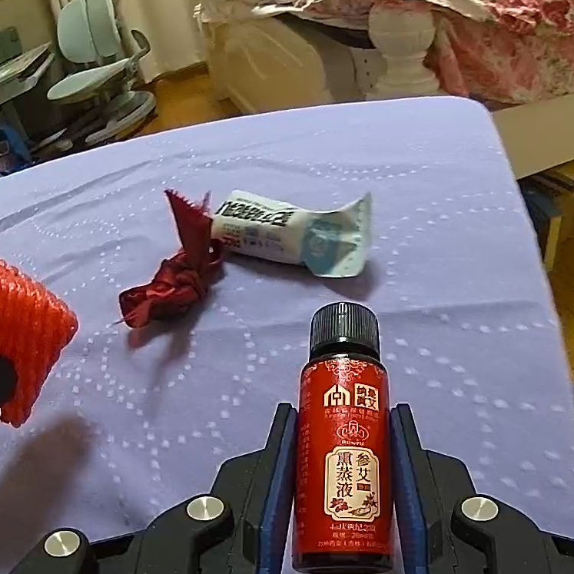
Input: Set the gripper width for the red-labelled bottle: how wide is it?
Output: Around 2.1 cm
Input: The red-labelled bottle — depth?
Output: Around 9.6 cm
